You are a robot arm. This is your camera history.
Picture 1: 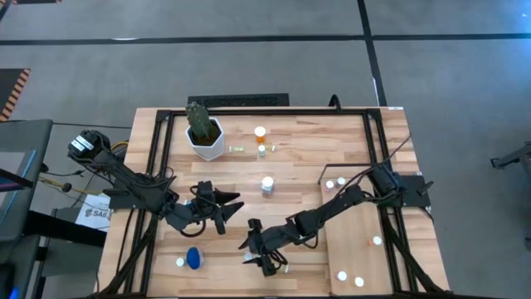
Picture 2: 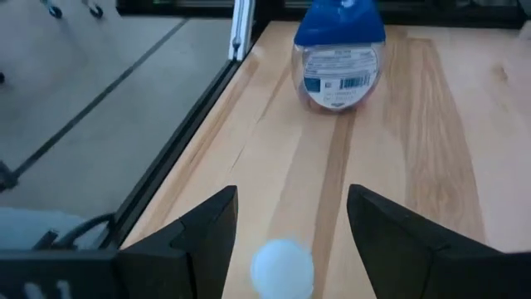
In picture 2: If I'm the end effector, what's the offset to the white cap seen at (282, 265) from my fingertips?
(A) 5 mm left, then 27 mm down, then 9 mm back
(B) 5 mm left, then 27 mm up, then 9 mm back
(A) 5 mm left, then 27 mm down, then 9 mm back

